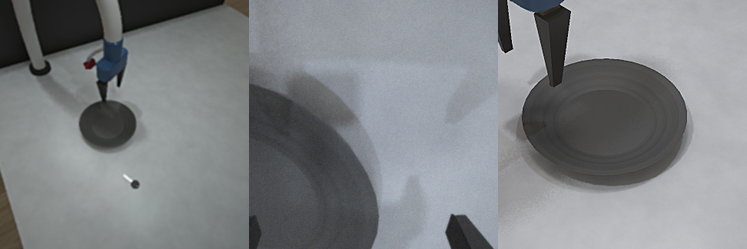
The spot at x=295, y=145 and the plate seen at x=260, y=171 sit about 4 centimeters from each other.
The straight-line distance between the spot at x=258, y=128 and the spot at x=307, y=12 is 8 centimeters.
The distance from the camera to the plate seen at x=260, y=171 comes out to 16 centimeters.
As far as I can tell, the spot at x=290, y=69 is 14 centimeters from the camera.
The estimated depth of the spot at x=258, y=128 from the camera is 15 centimeters.
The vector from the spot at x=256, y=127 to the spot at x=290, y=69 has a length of 4 centimeters.
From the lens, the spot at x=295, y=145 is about 15 centimeters away.
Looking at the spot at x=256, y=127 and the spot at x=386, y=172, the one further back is the spot at x=386, y=172.
